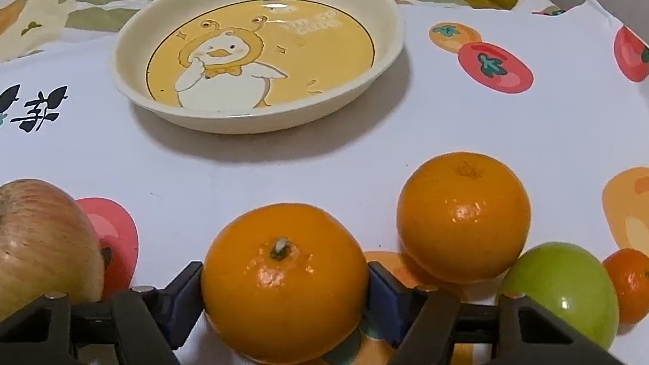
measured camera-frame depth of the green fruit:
0.107 metres.
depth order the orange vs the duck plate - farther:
The duck plate.
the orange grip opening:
0.052 metres.
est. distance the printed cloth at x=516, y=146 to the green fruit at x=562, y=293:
0.125 metres.
